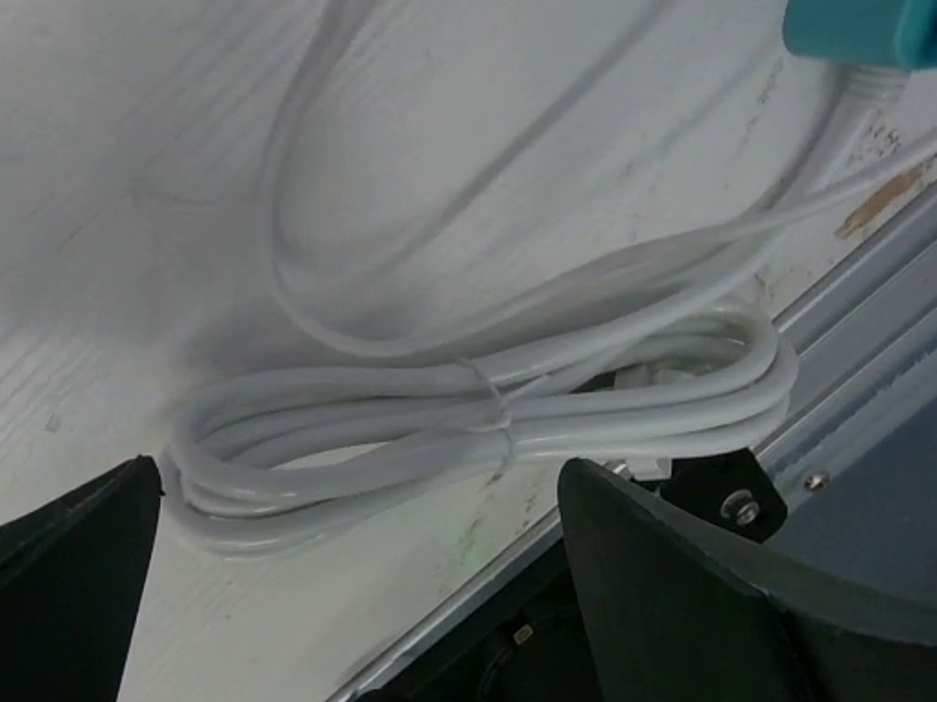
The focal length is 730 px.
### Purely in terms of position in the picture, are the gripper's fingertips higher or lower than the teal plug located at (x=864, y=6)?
lower

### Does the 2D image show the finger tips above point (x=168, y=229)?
nope

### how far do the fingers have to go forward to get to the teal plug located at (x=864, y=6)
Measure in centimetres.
9.4 centimetres

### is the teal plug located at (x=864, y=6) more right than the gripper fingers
yep

